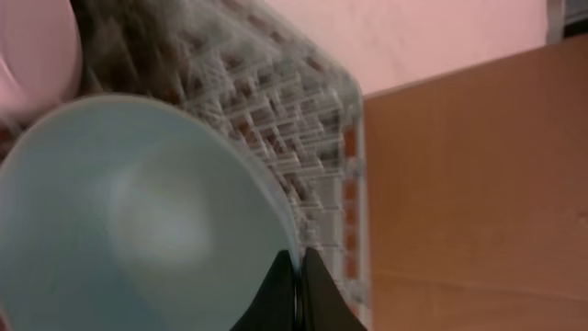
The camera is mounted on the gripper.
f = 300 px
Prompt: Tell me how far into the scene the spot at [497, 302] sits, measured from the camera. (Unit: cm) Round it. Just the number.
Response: 48

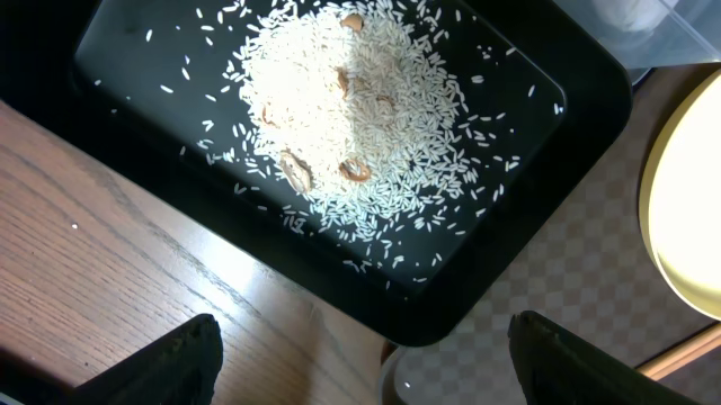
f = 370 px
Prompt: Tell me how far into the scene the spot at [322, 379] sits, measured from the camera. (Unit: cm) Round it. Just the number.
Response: 26

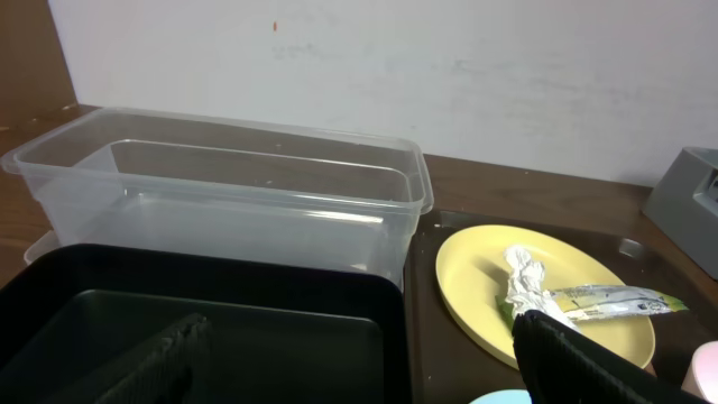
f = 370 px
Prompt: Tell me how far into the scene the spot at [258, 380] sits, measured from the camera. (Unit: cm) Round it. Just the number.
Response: 24

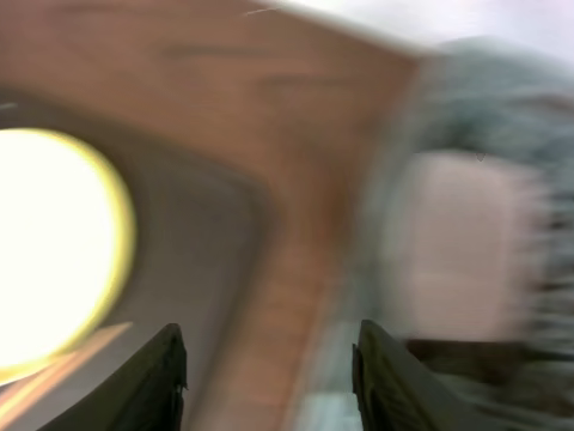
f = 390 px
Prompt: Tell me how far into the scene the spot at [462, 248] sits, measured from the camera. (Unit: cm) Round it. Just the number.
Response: 31

